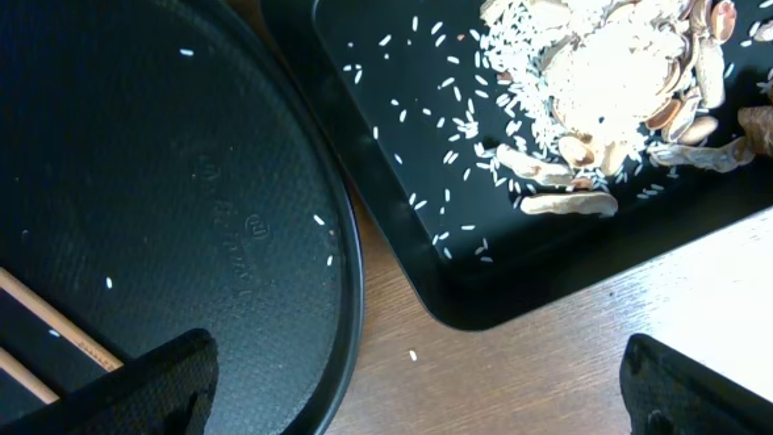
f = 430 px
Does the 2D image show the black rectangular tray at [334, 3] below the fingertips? No.
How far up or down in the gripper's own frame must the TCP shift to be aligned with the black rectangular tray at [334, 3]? Move the gripper 7.1 centimeters up.
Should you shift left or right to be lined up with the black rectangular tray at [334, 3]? Left, I think.
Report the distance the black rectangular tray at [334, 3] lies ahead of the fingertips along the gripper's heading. 15.4 centimeters ahead.
